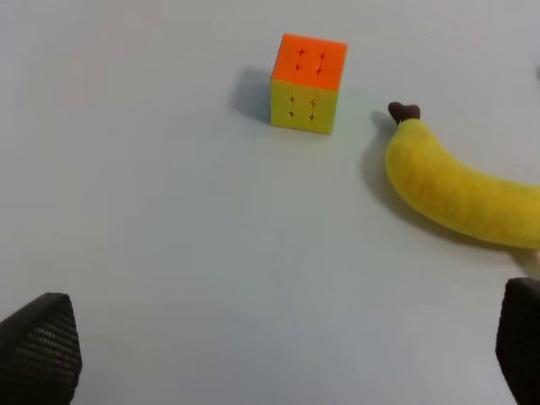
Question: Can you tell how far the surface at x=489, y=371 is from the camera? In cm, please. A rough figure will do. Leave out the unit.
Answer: 35

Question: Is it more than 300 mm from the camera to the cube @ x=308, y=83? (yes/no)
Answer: yes

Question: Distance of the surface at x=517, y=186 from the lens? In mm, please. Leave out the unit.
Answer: 375

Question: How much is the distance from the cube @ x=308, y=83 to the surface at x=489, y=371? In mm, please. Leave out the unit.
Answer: 246

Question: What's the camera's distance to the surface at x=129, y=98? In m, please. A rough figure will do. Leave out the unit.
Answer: 0.47

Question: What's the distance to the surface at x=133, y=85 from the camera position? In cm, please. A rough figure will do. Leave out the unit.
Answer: 48

